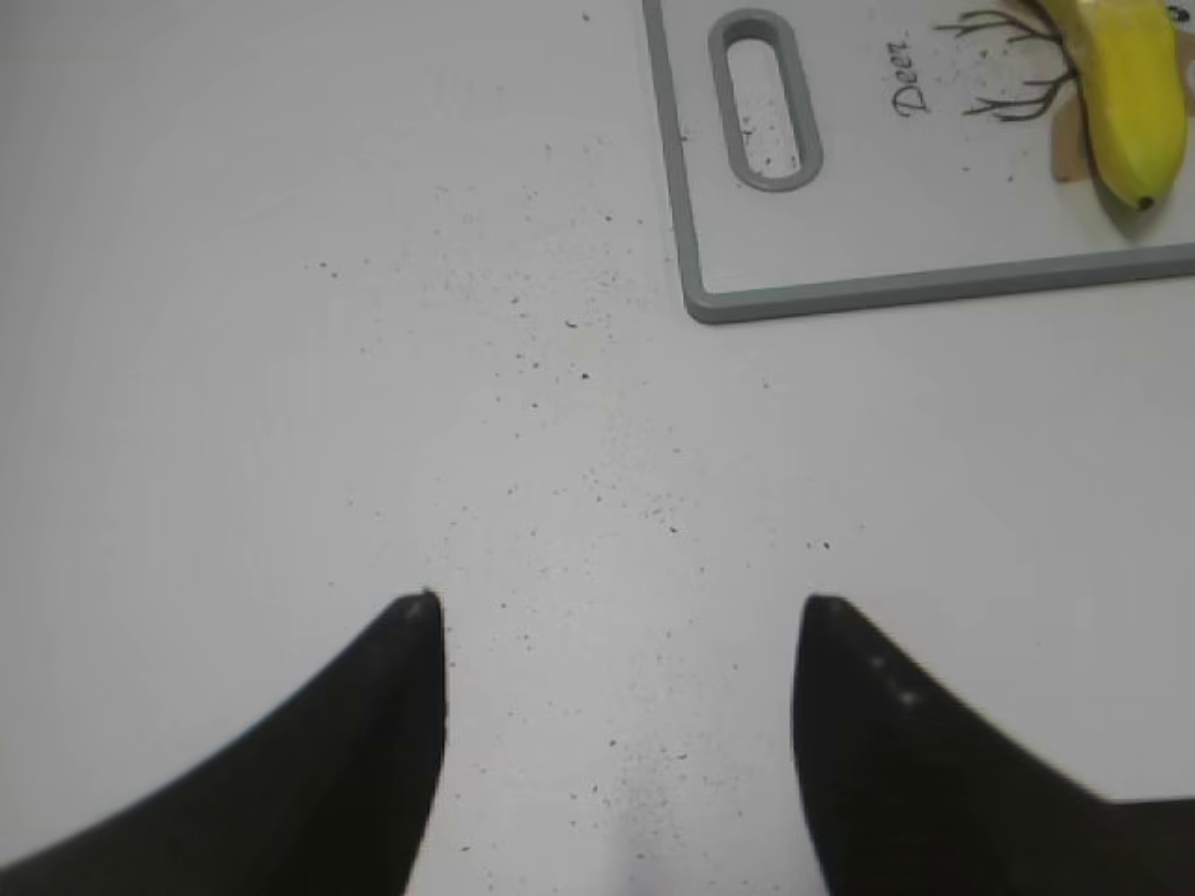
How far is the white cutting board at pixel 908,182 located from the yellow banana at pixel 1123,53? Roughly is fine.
It's about 95 mm.

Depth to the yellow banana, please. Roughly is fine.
Its depth is about 372 mm.

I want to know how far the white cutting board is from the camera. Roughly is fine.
Roughly 389 mm from the viewpoint.

